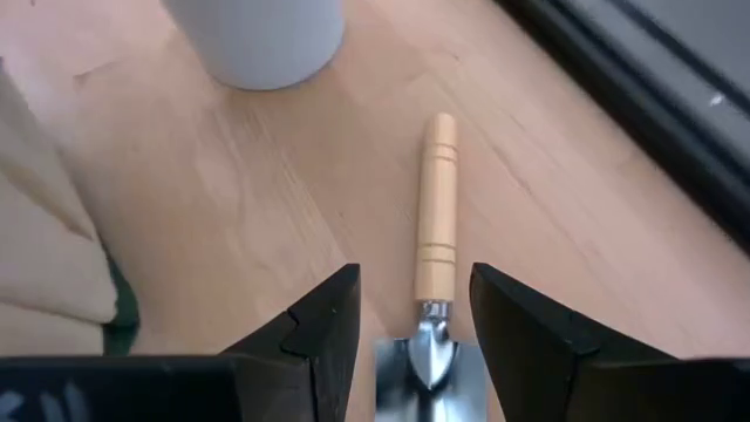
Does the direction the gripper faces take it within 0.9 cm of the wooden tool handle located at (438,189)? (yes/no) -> no
